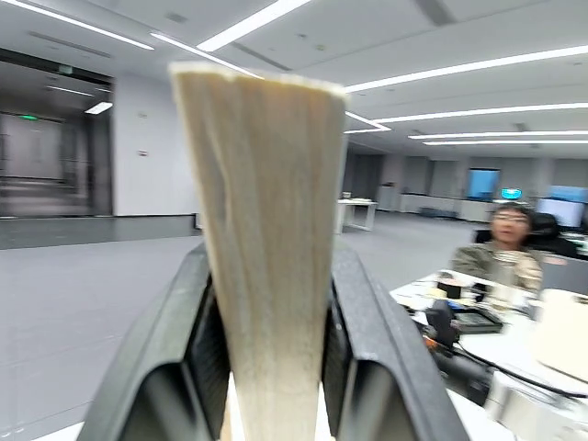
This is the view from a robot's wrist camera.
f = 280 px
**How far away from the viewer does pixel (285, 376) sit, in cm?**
7.0 cm

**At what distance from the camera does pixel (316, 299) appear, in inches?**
2.4 in

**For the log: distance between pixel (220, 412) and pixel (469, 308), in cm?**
104.7 cm

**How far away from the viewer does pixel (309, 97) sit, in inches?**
1.9 in

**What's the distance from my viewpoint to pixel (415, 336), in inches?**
2.2 in

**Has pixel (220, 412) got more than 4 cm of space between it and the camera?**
Yep

